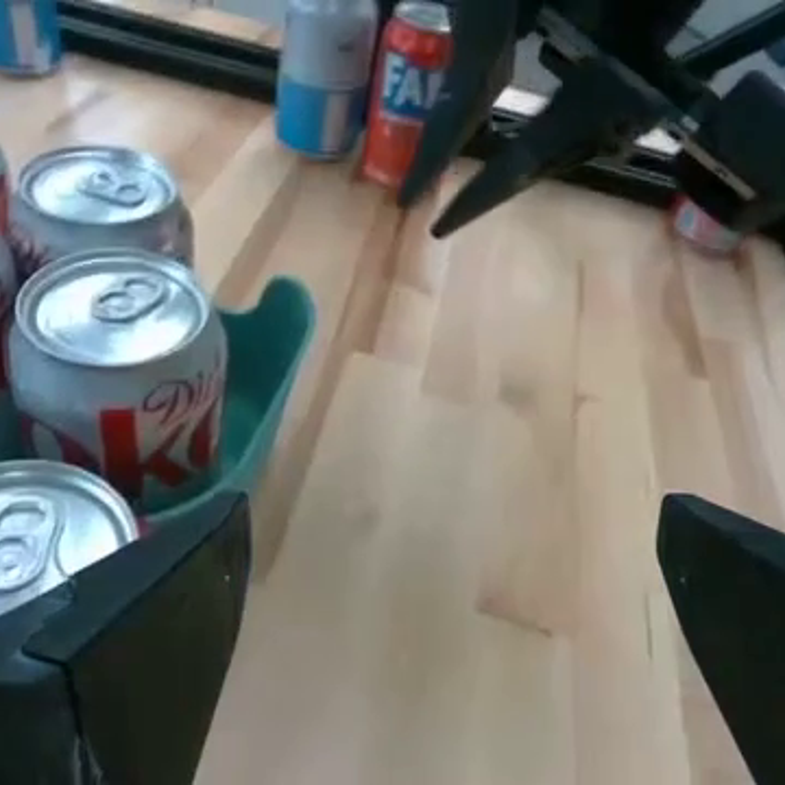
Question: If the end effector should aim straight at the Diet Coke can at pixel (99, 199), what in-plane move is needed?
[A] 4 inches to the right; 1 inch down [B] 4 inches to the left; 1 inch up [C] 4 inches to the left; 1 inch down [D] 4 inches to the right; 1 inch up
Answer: [B] 4 inches to the left; 1 inch up

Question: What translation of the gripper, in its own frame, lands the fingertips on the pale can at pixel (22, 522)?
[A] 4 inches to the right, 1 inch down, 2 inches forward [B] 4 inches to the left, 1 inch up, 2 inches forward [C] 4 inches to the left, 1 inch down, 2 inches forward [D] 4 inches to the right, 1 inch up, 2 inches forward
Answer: [C] 4 inches to the left, 1 inch down, 2 inches forward

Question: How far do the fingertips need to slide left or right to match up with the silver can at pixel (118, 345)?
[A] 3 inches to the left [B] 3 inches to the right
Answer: [A] 3 inches to the left

